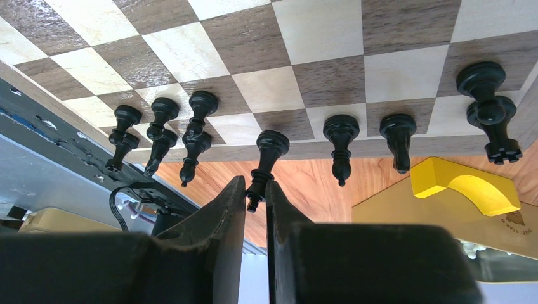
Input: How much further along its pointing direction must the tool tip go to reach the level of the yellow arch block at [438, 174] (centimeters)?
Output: Approx. 3.3 cm.
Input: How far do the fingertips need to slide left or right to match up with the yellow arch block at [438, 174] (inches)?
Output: 5.2 in to the right, roughly.
